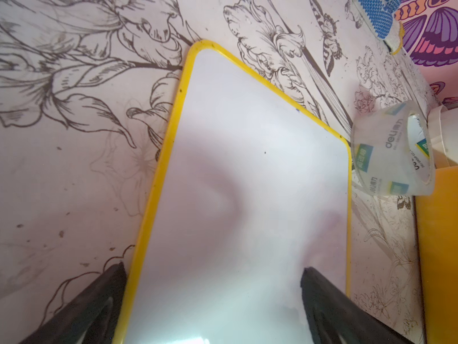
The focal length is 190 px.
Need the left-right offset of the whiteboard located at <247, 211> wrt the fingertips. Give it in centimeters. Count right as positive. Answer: +2.3
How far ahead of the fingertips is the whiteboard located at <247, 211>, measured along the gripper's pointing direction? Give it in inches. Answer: 1.8
